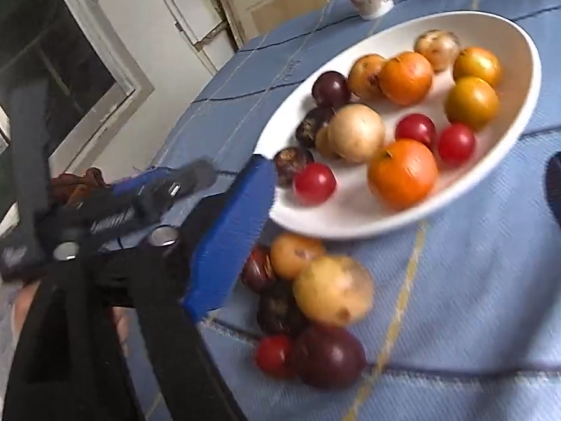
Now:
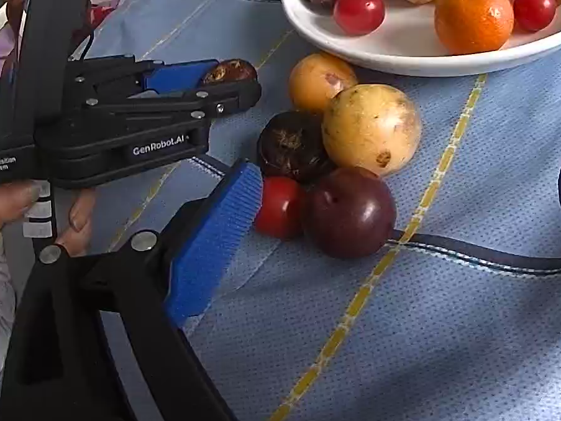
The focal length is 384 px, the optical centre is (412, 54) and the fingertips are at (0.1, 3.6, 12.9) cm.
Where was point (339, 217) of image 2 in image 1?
[316, 362]
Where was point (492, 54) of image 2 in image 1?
[425, 201]
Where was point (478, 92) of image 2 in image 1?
[423, 234]
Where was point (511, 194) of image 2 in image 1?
[456, 321]
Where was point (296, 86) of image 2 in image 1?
[275, 263]
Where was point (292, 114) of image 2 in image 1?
[276, 285]
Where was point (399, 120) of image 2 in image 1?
[348, 284]
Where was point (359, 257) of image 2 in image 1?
[341, 388]
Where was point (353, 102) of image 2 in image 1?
[309, 277]
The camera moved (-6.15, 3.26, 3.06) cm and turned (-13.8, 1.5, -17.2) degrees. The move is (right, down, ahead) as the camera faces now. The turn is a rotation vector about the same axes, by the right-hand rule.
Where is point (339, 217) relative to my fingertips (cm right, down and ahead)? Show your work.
Match in image 1: (316, 362)
Lens distortion: too large to triangulate
Estimated depth ≈ 13.5 cm
Right of the camera ≈ -2.8 cm
Down from the camera ≈ 6.2 cm
From the fingertips = (right, down, depth) - fingertips = (-2.8, 6.2, 13.5) - (0.1, 3.6, 12.9) = (-2.9, 2.6, 0.6) cm
Would closing now pinch that exact spot? no
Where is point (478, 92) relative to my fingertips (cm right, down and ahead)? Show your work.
Match in image 1: (423, 234)
Lens distortion: large, but it mostly cancels out here
Corrected for the turn = (423, 234) rotated by (13.8, -1.5, 17.2) degrees = (376, 126)
Shift in x = 376 - 478 = -102 px
Pixels from centre = 376 - 412 = -36 px
Depth = (focal length * move right - pixels from centre * move ahead) / shift = (384 * (-6.15) - (-36) * 3.06) / (-102) = (-2361.6 - (-110.16)) / (-102) = -2251.44 / (-102) = 22.1 cm
Right of the camera = (x - centre x) * depth / focal length = (478 - 412) * 22.1 / 384 = 3.8 cm
Down from the camera = (y - centre y) * depth / focal length = (92 - 54) * 22.1 / 384 = 2.2 cm
From the fingertips = (right, down, depth) - fingertips = (3.8, 2.2, 22.1) - (0.1, 3.6, 12.9) = (3.7, -1.4, 9.2) cm
Would closing now pinch that exact spot? no
